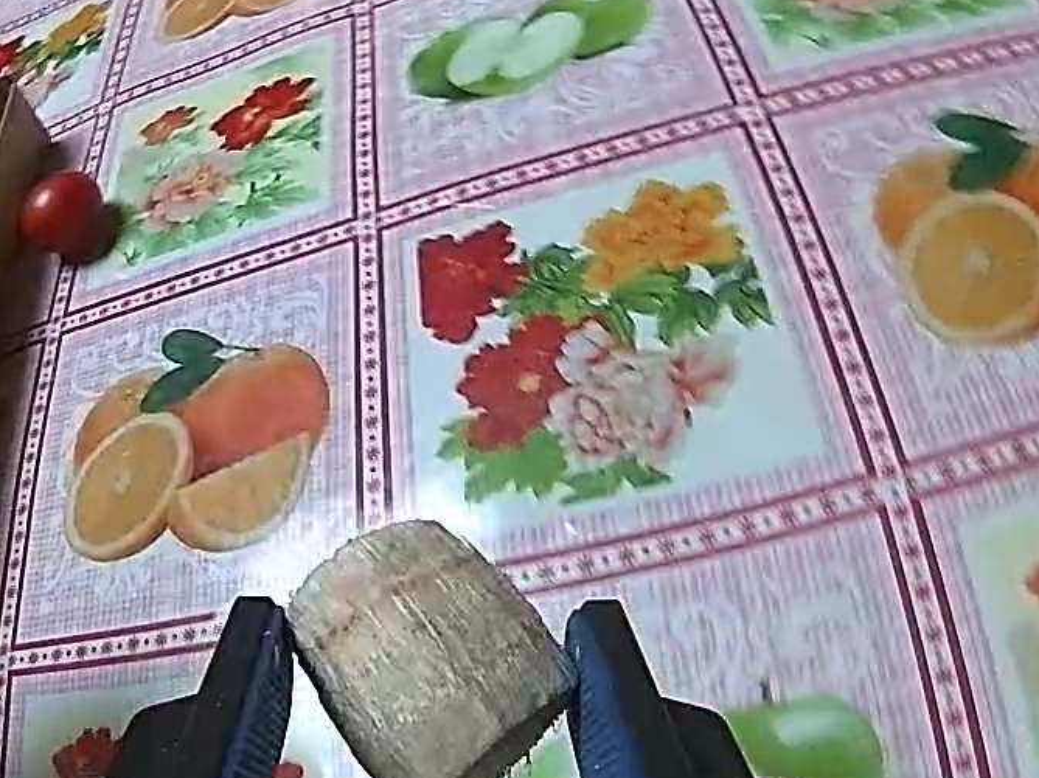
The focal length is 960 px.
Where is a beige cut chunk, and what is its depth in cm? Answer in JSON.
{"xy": [429, 671], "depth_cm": 10.7}
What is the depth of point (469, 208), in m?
0.28
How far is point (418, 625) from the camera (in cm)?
11.0
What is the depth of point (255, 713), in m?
0.09
